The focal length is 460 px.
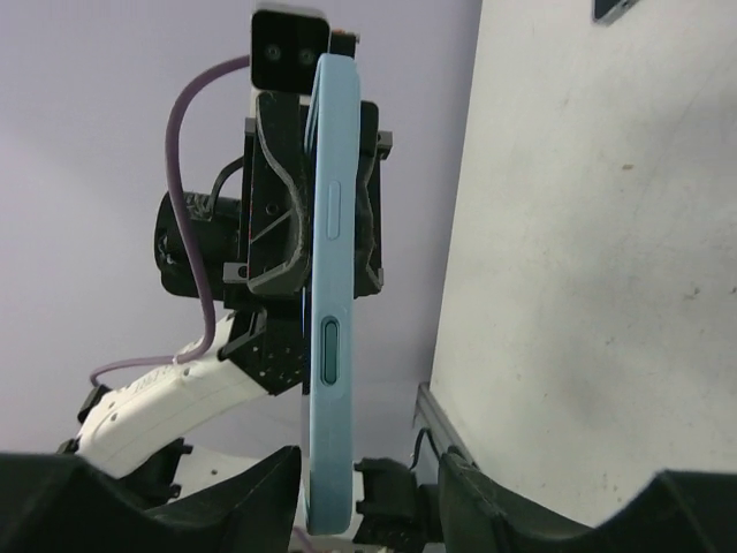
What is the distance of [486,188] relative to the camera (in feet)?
1.88

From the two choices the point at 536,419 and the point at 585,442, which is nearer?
the point at 585,442

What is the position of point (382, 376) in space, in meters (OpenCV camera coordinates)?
(0.031, 0.185, 0.833)

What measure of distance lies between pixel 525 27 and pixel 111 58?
531mm

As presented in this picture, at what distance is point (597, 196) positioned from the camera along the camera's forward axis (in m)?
0.35

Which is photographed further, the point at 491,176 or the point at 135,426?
the point at 491,176

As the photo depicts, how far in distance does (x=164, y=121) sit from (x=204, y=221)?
0.40 m

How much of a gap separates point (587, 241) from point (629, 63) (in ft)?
0.43

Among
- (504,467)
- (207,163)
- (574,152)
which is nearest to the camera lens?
(574,152)

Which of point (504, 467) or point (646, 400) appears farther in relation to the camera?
point (504, 467)

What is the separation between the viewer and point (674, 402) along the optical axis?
0.885 feet

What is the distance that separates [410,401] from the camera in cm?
85.7

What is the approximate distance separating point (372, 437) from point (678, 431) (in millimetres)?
665

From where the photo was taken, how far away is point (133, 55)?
609 mm

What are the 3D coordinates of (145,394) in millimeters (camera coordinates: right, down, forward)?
(-192, 104, 392)

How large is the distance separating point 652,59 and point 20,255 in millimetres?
770

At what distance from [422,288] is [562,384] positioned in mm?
422

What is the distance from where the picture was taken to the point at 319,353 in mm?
106

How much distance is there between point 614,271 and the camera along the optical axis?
1.078ft

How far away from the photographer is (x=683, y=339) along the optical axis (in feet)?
0.87

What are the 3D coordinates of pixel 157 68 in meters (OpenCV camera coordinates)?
(-0.288, -0.284, 0.619)

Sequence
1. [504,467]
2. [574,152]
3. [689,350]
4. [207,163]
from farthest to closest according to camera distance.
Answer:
[207,163] → [504,467] → [574,152] → [689,350]

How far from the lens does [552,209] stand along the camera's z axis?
1.367 ft
